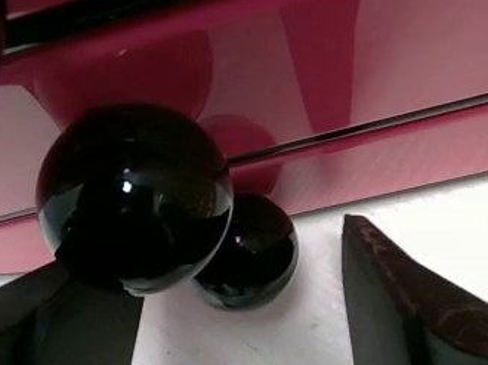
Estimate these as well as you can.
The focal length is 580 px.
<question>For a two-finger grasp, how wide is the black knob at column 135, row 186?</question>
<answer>approximately 3 cm</answer>
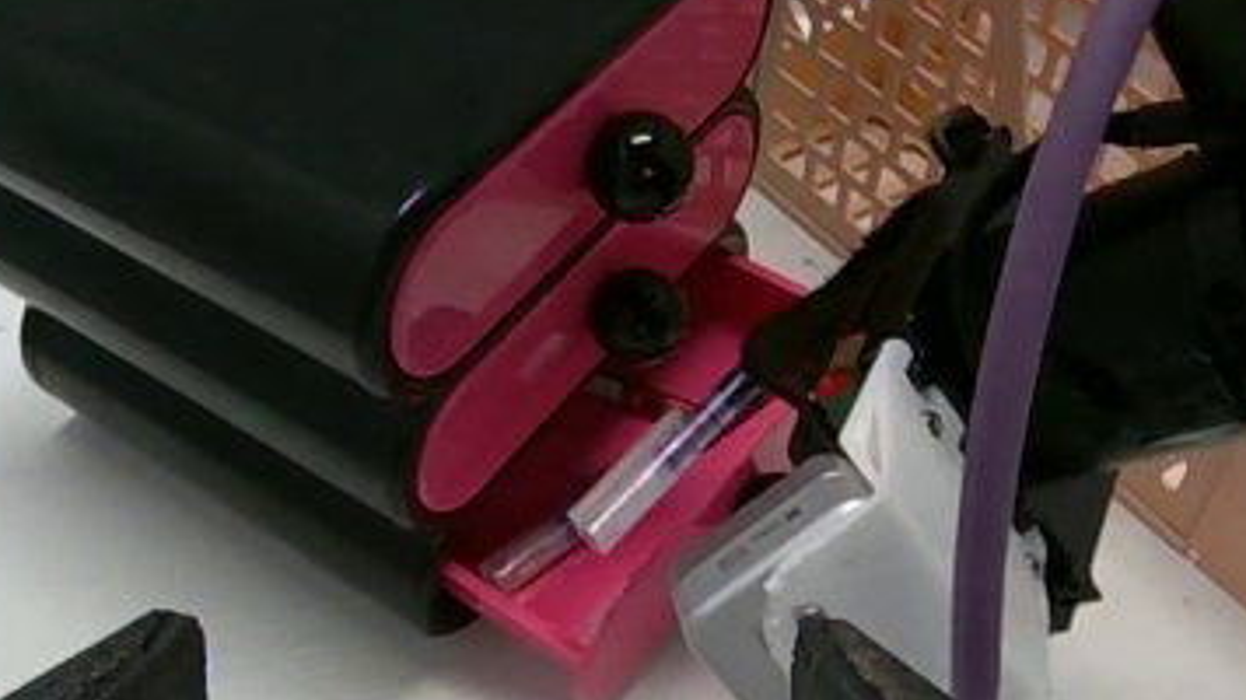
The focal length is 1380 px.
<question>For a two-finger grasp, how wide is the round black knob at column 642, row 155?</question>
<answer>approximately 3 cm</answer>
